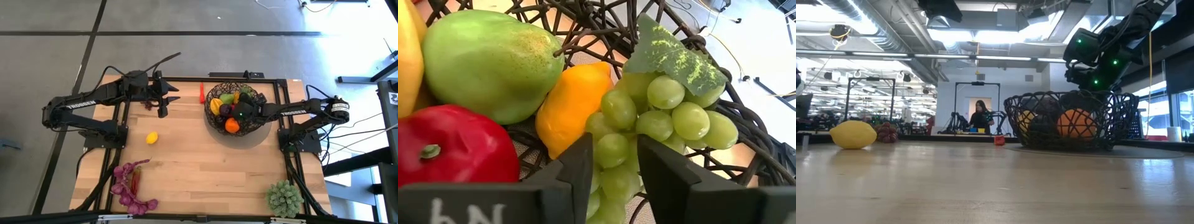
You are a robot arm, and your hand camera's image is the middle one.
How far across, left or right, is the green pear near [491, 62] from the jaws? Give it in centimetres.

6.6 left

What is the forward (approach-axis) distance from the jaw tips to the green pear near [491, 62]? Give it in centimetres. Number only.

1.3

